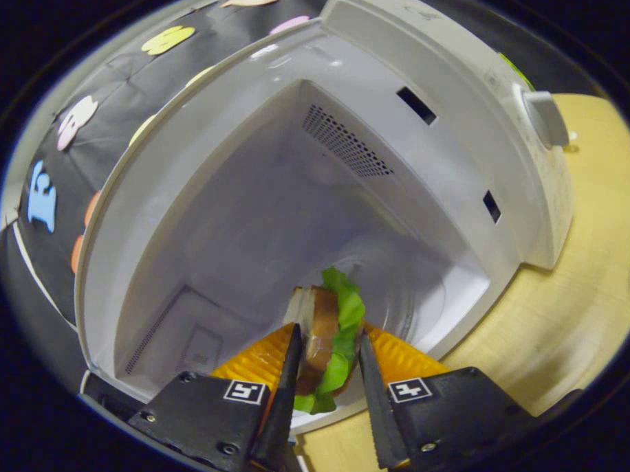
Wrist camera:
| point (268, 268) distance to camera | 11.8 inches. |
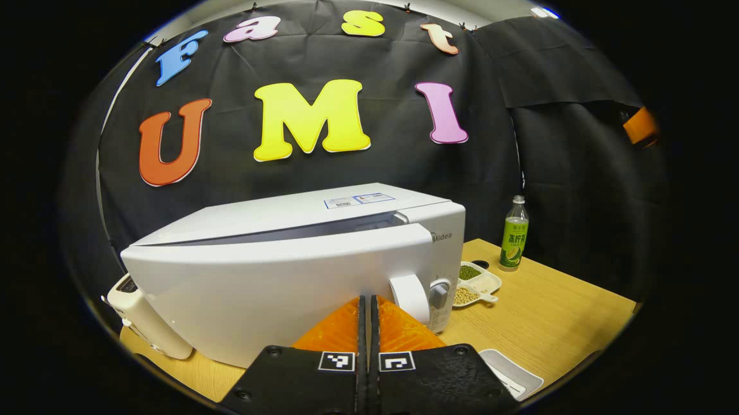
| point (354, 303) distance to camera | 5.0 inches. |
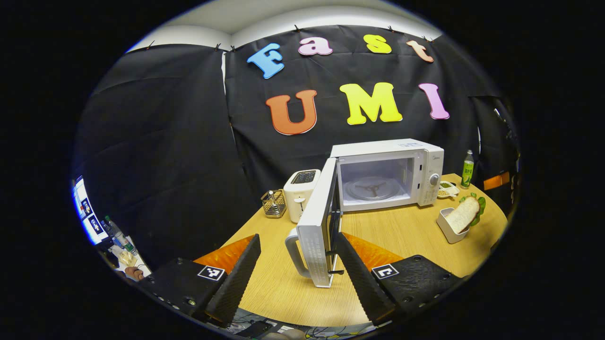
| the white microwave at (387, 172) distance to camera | 25.2 inches. |
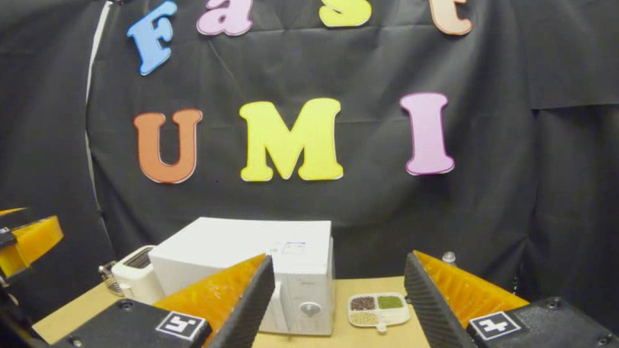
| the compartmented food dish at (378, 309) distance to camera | 25.0 inches. |
